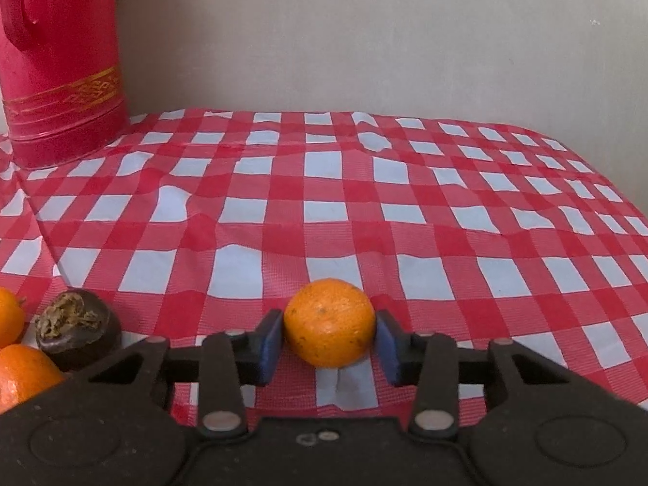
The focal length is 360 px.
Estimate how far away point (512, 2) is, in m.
0.34
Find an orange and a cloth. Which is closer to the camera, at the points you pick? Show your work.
Orange: at (330, 321), depth ≈ 12.2 cm
Cloth: at (339, 204), depth ≈ 25.3 cm
Compare the depths: 12.2 < 25.3
Answer: orange
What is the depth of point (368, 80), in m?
0.41
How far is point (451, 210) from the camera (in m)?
0.26
